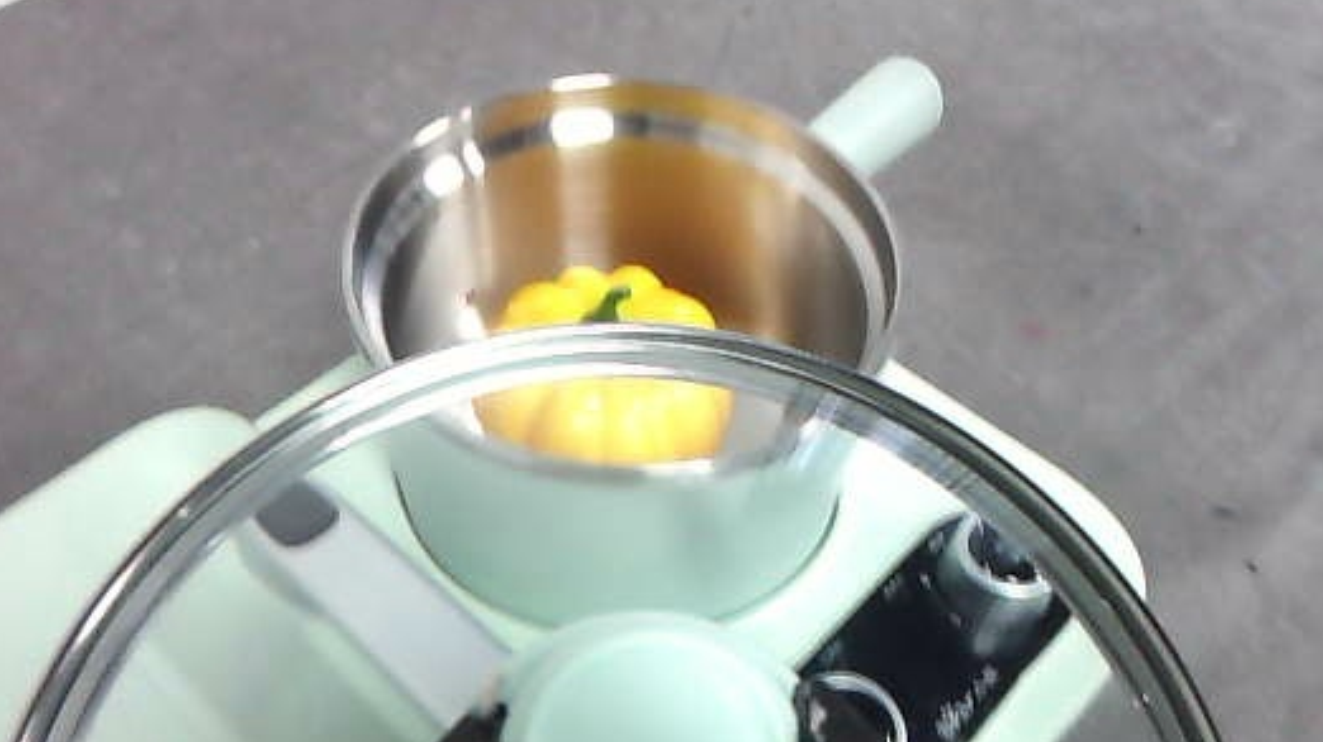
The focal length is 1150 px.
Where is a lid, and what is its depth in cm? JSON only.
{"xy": [389, 565], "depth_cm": 28.2}
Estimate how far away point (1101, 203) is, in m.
0.553
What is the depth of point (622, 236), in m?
0.401
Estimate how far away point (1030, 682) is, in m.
0.341
